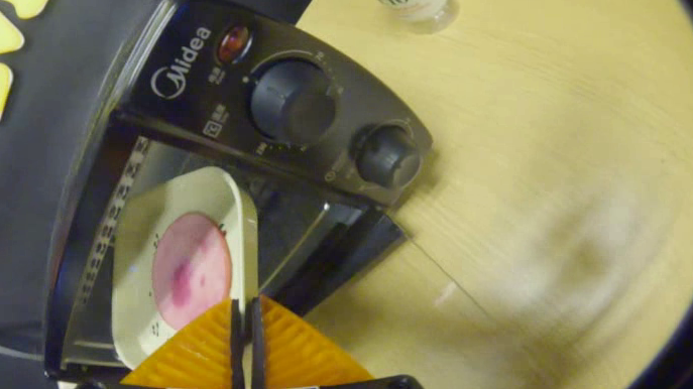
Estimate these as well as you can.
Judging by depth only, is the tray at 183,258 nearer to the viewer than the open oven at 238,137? No.
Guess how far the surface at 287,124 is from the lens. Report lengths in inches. 4.5 in, roughly.
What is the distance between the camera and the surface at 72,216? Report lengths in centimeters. Its depth is about 10.5 cm.
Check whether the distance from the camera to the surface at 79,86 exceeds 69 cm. No.
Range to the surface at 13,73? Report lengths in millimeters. About 261 mm from the camera.
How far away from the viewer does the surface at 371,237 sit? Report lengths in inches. Maybe 8.8 in.
